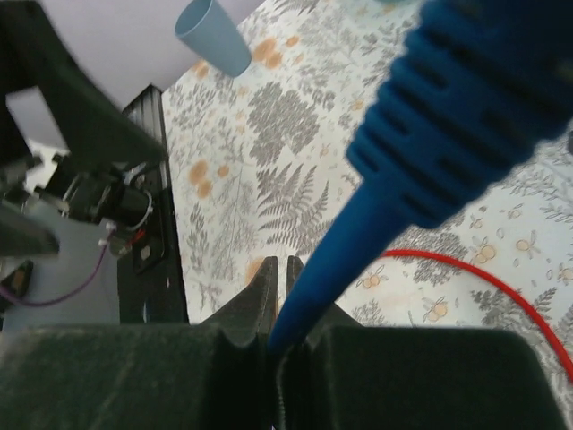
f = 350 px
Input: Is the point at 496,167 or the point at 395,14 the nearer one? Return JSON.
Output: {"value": "point at 496,167"}
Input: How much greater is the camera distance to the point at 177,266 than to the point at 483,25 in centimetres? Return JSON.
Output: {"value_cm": 44.6}
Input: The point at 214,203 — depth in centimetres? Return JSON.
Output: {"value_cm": 48.3}
